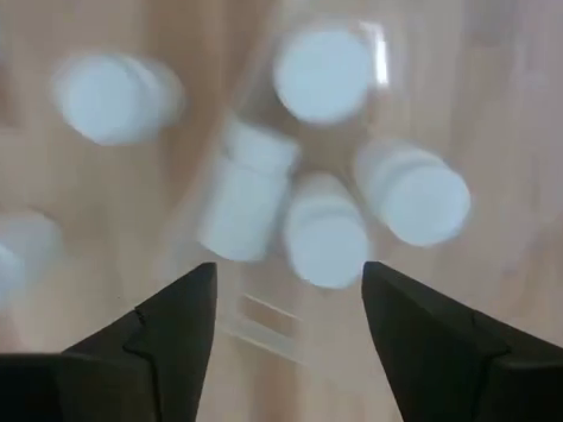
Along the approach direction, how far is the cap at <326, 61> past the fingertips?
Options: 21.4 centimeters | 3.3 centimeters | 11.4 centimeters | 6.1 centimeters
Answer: 6.1 centimeters
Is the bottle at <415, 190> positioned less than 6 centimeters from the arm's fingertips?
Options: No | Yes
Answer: No
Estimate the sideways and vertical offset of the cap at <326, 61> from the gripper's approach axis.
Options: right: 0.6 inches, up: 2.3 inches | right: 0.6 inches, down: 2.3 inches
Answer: right: 0.6 inches, up: 2.3 inches
